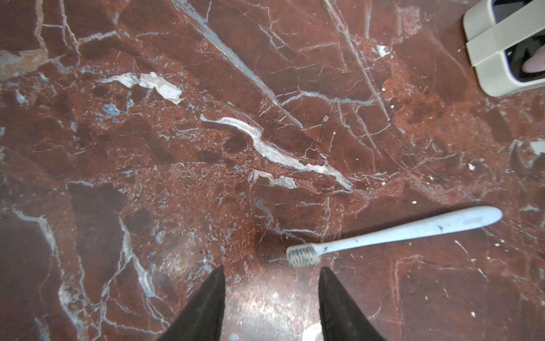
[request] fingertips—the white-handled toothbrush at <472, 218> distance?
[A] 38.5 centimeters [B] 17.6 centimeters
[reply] B
